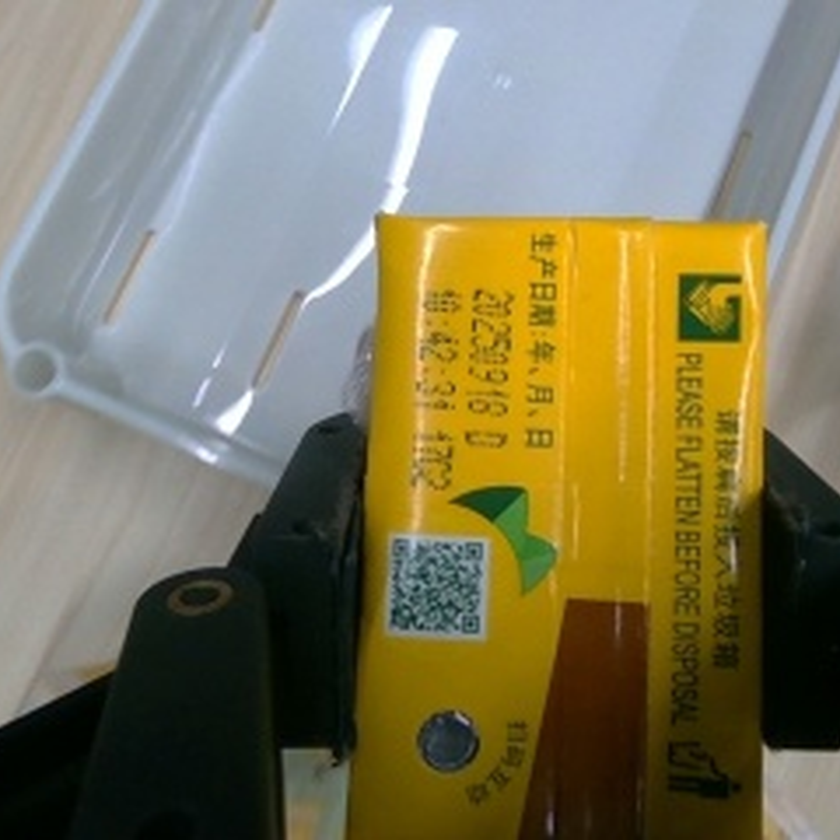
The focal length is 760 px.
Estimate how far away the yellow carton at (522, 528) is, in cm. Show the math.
Real span ~ 4.1 cm
Edges: (365, 527), (757, 531)
Apparent span = sqrt((757 - 365)**2 + (531 - 527)**2) = 392 px
Distance = focal length * real span / apparent span = 760 * 4.1 / 392 = 7.9 cm
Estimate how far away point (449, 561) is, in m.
0.079
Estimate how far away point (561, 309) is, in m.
0.080
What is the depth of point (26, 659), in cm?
23.9
